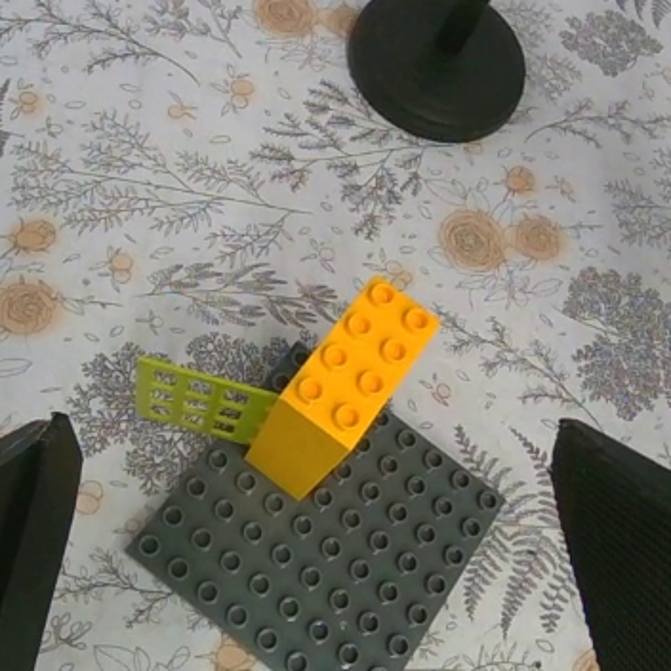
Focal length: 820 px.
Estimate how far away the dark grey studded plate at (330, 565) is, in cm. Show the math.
True size ≈ 12.5 cm
Opposite edges: (211, 449), (434, 619)
Apparent size = √((434 - 211)² + (619 - 449)²) = 280 px
Distance = focal length × true size / apparent size = 820 × 12.5 / 280 = 36.6 cm
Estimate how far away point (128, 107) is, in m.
0.448
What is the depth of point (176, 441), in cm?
38.2
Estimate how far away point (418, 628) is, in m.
0.361
